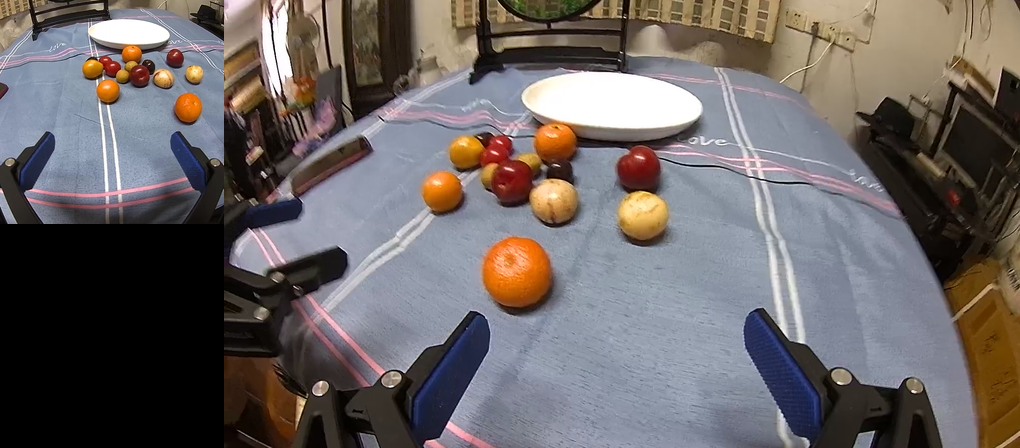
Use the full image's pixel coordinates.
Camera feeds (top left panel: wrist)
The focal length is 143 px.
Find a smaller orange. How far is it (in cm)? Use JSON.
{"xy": [107, 90], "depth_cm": 21.8}
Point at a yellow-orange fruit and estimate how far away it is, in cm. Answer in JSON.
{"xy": [92, 69], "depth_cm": 26.9}
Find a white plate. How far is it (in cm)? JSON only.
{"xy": [128, 34], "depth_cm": 44.5}
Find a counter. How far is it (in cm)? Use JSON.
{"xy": [43, 107], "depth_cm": 23.0}
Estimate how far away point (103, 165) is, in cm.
14.7
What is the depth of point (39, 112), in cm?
22.0
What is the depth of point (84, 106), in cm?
22.8
